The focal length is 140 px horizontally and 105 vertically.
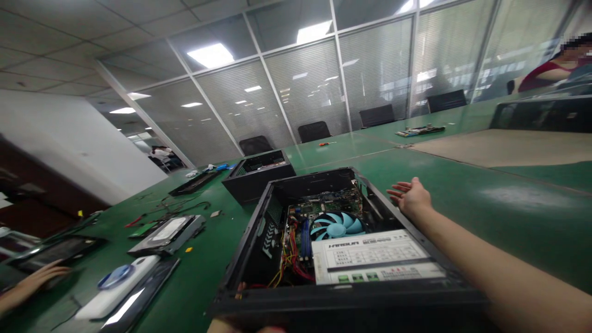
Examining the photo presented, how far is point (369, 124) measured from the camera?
206.7 cm

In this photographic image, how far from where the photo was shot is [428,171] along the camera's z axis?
1.805 feet

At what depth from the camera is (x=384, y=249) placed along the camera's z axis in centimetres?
17.9

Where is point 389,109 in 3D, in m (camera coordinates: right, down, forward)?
(1.310, -1.186, 2.075)

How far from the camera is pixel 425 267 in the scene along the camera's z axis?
0.499ft

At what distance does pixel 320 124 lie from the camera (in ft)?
7.958

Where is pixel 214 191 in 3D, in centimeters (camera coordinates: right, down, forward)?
(-51.4, 16.7, 88.2)

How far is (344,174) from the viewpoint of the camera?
453 mm

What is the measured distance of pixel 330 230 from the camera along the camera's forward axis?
303mm

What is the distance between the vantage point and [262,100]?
7.561 meters

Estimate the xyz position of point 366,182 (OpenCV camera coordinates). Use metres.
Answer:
(0.160, 0.035, 0.341)

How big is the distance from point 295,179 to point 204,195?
705mm

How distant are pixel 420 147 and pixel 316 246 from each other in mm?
907

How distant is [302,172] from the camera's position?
87.2 cm
